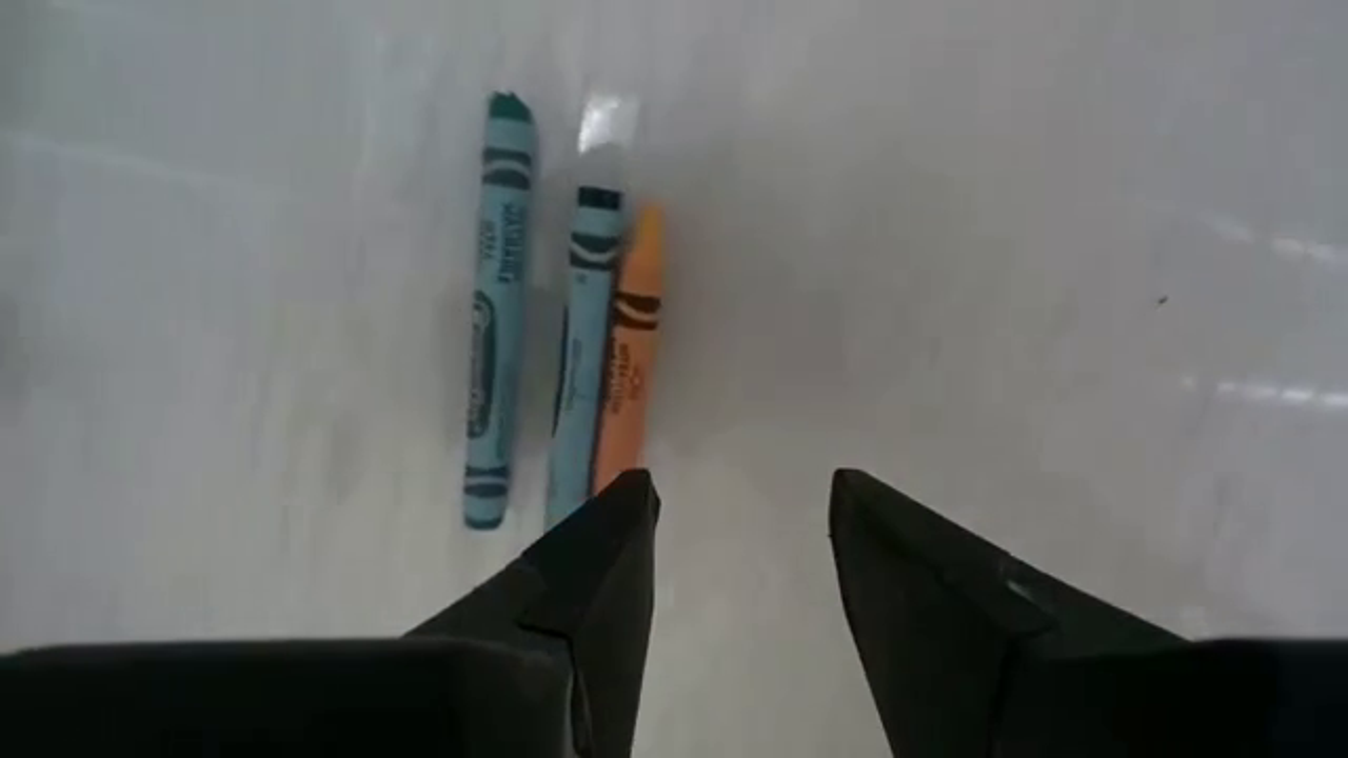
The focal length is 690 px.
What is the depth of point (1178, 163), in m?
0.14
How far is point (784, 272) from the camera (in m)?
0.14
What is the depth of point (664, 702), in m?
0.17
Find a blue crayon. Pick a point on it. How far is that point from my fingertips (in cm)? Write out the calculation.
Where the fingertips would meet: at (743, 503), depth ≈ 11.0 cm
Blue crayon: at (512, 135), depth ≈ 13.3 cm
Ahead = object depth − fingertip depth = 13.3 − 11.0 = 2.3 cm
Right of the fingertips ≈ -4.3 cm
Down from the fingertips ≈ -6.8 cm
Distance = √(ahead² + right² + down²) = √(2.3² + (-4.3)² + (-6.8)²) = 8.4 cm
